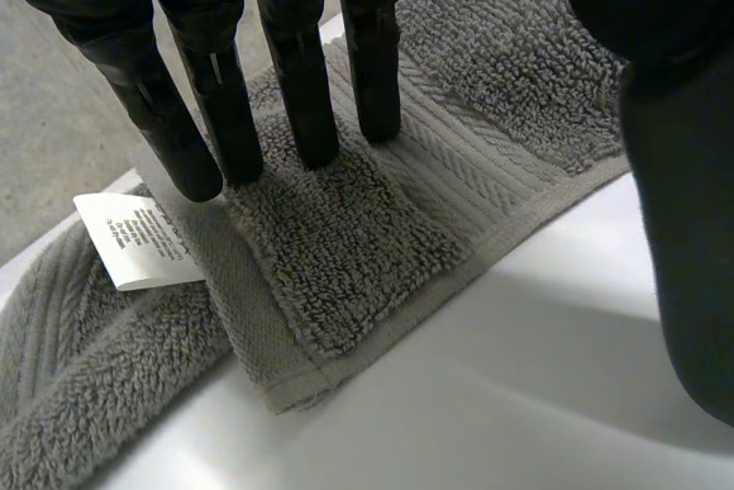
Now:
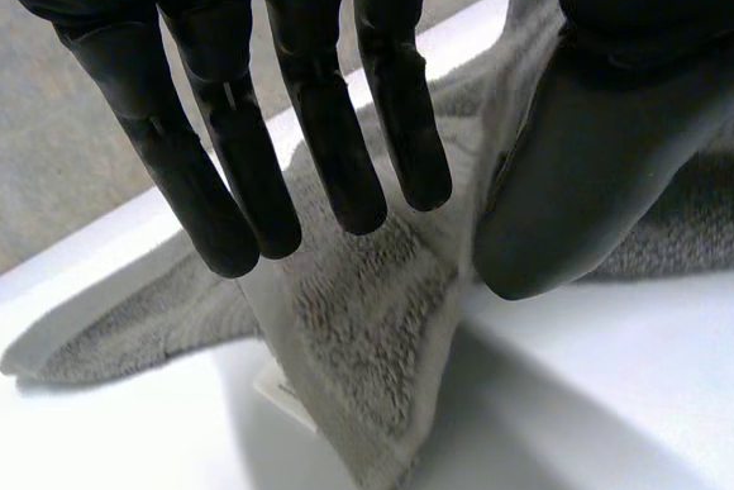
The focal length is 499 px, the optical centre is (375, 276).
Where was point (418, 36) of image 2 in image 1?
hidden
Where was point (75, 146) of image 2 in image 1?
out of view
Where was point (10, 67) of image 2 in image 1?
out of view
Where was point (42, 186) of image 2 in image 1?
out of view
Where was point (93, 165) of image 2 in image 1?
out of view
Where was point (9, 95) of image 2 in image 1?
out of view
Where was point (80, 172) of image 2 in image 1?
out of view
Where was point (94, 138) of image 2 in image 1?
out of view
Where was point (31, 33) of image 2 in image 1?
out of view
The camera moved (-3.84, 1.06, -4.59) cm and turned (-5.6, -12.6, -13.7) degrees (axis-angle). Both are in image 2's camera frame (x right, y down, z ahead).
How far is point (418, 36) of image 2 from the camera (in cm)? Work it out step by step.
In image 1: hidden, so can't triangulate
Depth ≈ 68.4 cm
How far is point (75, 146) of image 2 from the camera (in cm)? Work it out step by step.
In image 1: out of view, so can't triangulate
Depth ≈ 56.8 cm
